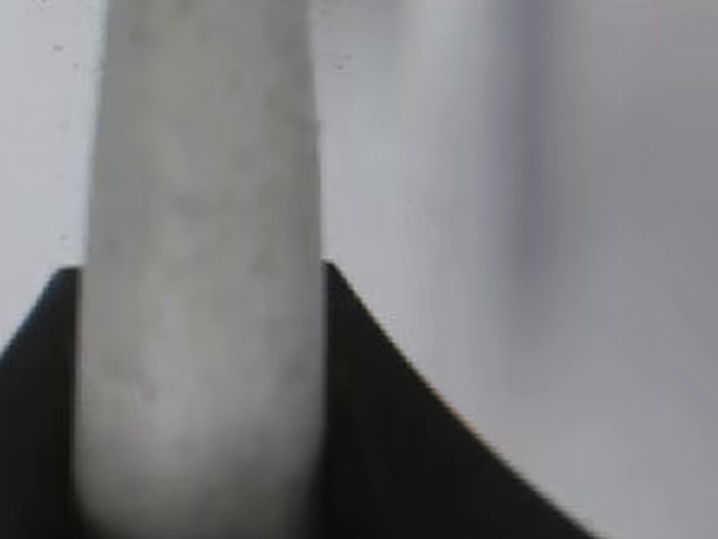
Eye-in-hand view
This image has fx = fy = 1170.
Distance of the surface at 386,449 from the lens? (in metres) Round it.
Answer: 0.09 metres
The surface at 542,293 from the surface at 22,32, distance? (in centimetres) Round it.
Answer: 15 centimetres
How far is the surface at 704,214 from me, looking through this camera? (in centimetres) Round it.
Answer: 32 centimetres
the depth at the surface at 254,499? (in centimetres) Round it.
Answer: 8 centimetres
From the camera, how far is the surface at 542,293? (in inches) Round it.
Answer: 13 inches
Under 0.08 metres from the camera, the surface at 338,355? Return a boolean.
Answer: False
